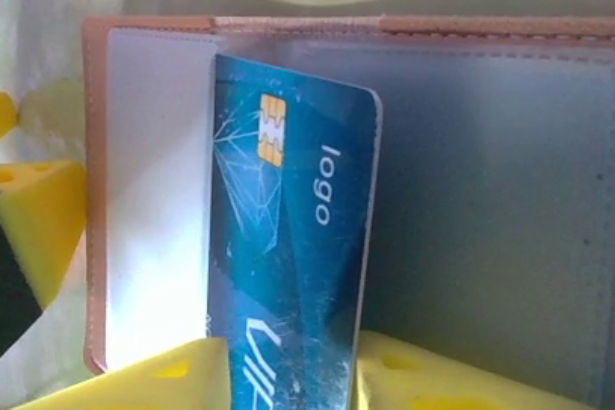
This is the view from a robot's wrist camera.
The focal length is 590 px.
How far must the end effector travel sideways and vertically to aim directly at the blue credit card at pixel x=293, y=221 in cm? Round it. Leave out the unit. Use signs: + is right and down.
[+0, -2]
